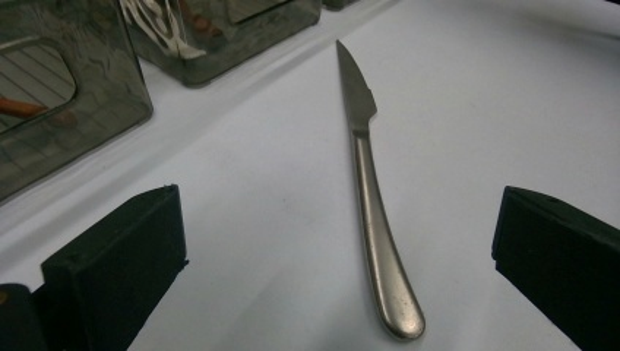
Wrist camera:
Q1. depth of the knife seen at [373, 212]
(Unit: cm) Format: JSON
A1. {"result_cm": 16.0}

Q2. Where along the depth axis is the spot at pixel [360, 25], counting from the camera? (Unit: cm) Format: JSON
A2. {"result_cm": 29.7}

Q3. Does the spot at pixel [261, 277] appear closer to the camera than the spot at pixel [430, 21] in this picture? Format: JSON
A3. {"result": true}

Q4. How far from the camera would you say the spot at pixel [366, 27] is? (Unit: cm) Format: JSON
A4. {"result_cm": 29.7}

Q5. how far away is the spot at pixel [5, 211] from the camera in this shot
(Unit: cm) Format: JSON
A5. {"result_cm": 14.2}

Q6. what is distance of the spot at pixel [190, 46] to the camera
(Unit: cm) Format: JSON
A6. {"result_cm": 18.8}

